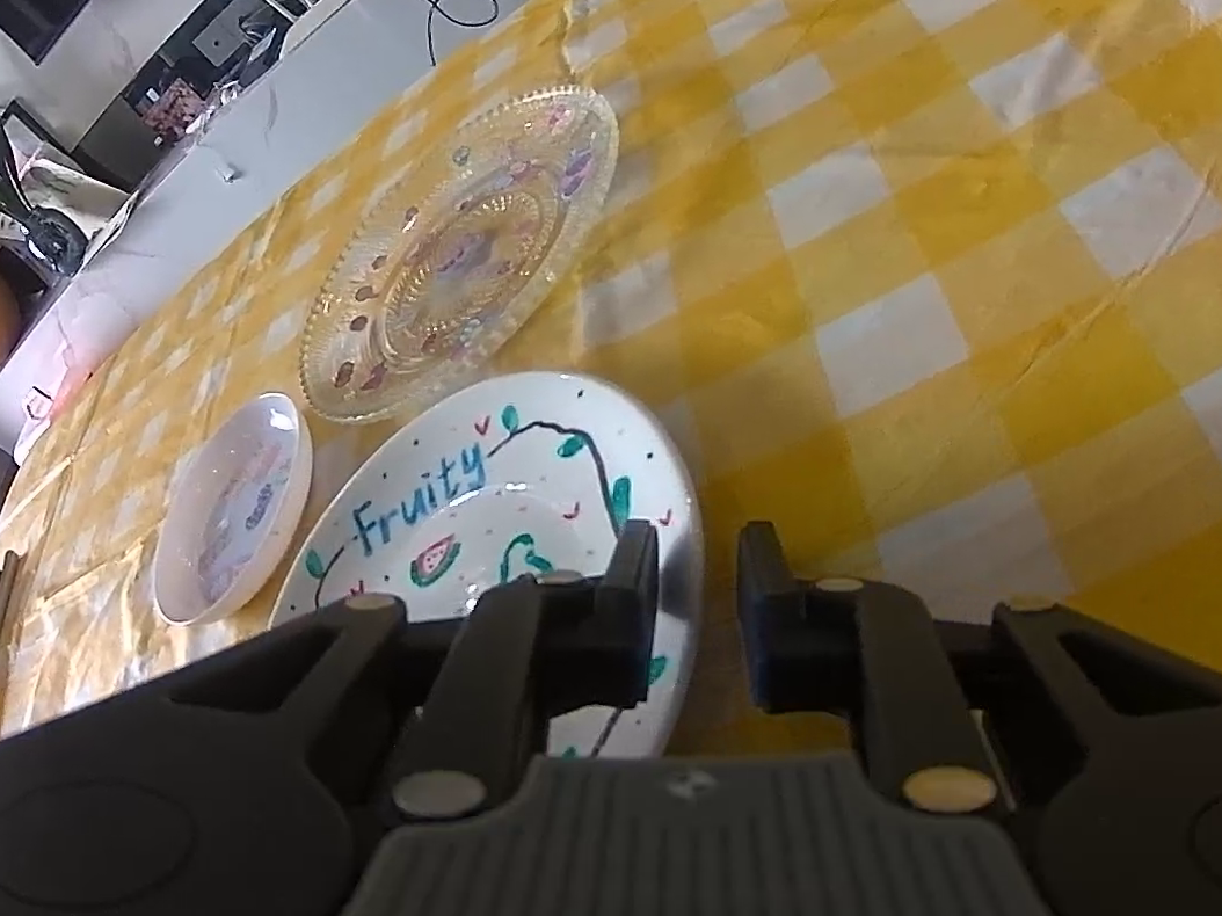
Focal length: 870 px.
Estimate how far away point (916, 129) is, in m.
0.223
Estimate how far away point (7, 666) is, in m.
0.377
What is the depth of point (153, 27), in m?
1.527
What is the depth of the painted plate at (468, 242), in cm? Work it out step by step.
Physical size ~ 14.9 cm
Edges: (312, 406), (604, 100)
Size in the image = sqrt((604 - 312)**2 + (406 - 100)**2) = 423 px
Distance = focal length * physical size / size in the image = 870 * 14.9 / 423 = 30.6 cm
